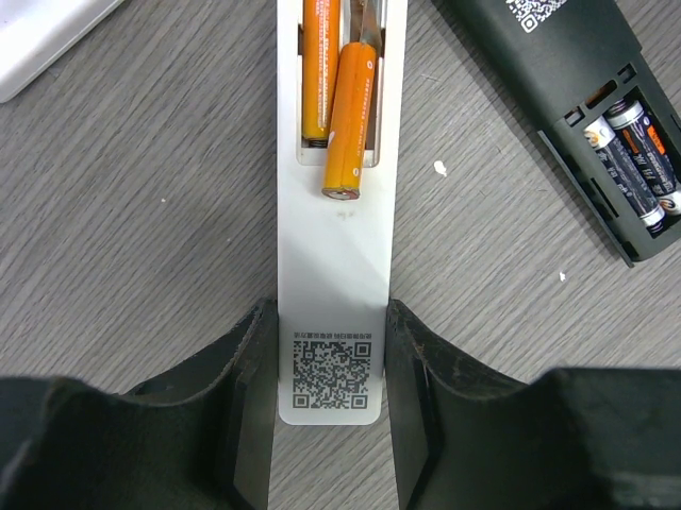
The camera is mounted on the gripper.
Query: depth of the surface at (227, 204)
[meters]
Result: 0.144 metres from the camera.
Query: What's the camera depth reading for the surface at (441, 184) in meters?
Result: I'd estimate 0.146 metres.
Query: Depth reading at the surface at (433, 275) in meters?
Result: Maybe 0.153 metres.
